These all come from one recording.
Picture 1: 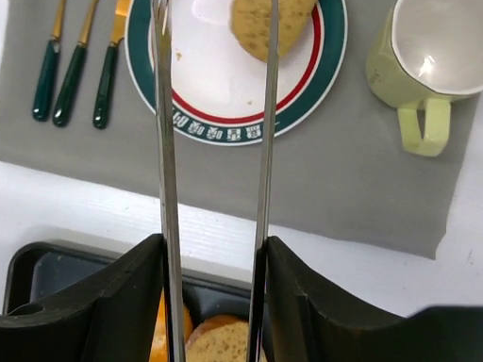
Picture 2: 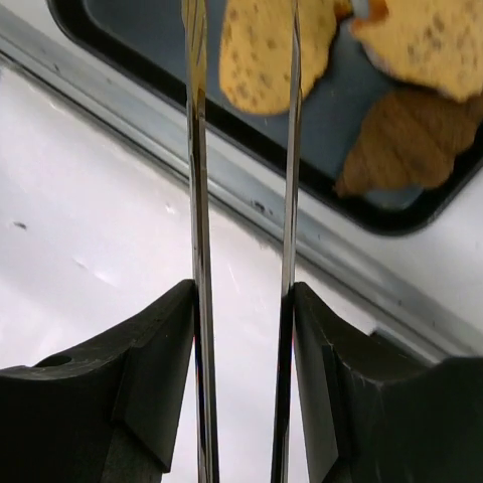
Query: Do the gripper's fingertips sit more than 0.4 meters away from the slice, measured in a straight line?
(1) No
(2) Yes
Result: 1
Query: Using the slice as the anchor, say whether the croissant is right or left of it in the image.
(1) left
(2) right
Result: 2
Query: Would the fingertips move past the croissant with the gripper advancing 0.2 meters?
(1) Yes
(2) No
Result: 1
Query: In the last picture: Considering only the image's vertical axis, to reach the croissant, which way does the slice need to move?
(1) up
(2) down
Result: 2
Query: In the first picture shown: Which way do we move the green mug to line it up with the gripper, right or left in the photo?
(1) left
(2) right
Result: 1
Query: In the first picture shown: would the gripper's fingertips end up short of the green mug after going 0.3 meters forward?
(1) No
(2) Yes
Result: 1
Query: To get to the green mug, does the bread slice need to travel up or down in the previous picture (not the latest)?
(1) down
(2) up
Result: 2
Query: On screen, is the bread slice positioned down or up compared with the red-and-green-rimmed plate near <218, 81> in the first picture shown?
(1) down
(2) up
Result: 1
